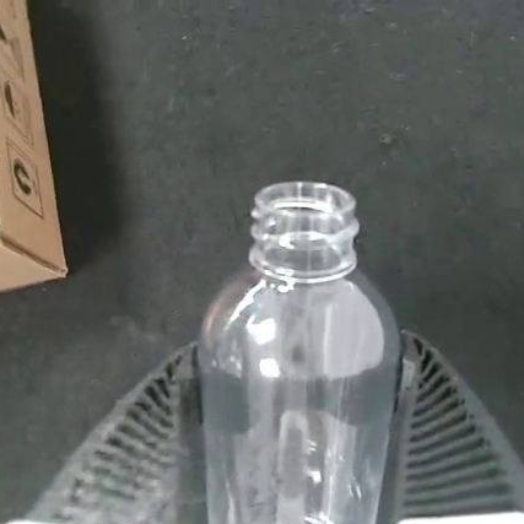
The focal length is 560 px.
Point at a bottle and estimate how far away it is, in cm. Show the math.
Pixel: (301, 344)
Edges: (201, 385), (395, 385)
Size in the image = 395 − 201 = 194 px
Physical size ≈ 4.1 cm
Depth = focal length × physical size ÷ size in the image = 560 × 4.1 ÷ 194 = 11.8 cm
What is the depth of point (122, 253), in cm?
22.7
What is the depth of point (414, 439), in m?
0.099
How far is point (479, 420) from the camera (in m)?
0.102
